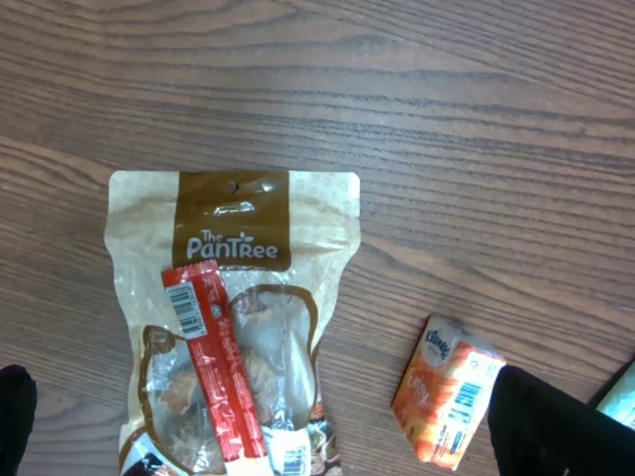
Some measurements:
- Tracing a straight line with your finger from the packet located at (441, 403) toward the snack pouch located at (270, 222), do you move right or left?
- Left
- From the camera's perspective, should a hand pushing the packet located at (441, 403) sideways away from the gripper start on its left or right side?
- Left
